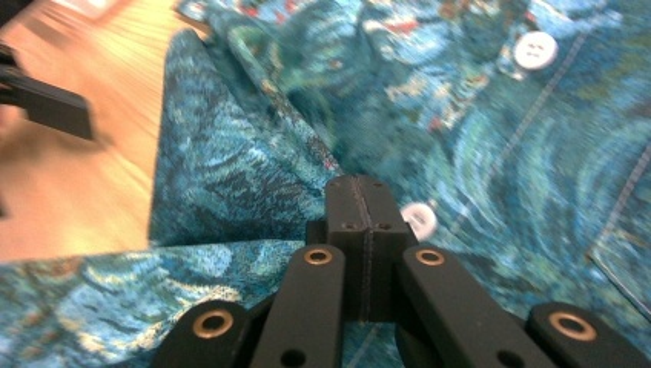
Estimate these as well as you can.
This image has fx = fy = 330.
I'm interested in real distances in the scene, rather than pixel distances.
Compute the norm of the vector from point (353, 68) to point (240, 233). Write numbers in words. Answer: Eight centimetres
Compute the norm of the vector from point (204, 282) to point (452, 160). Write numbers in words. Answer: Nine centimetres
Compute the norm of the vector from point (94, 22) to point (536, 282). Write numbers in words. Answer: Thirty-eight centimetres
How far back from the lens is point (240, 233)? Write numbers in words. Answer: Twelve centimetres
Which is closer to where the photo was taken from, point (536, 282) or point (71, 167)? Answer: Point (536, 282)
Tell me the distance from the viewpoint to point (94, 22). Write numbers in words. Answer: Thirty centimetres
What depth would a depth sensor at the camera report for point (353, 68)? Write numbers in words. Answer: Fourteen centimetres
